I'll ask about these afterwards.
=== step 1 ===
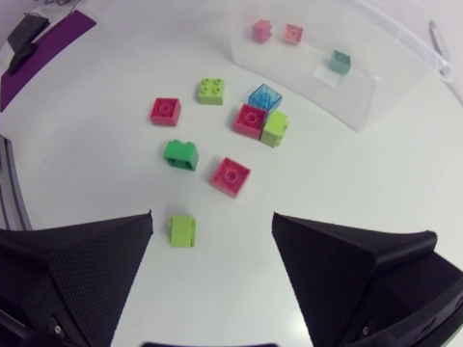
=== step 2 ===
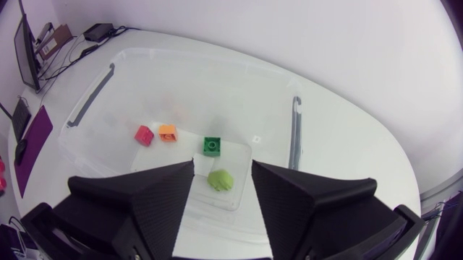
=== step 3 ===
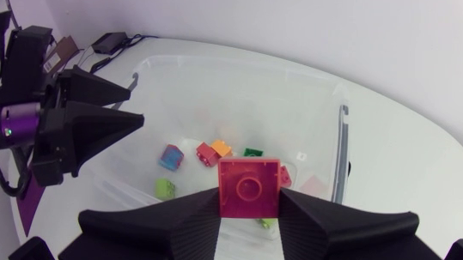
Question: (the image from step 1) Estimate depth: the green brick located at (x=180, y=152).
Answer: 234 millimeters

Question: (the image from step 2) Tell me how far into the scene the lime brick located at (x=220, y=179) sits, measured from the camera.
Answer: 260 millimeters

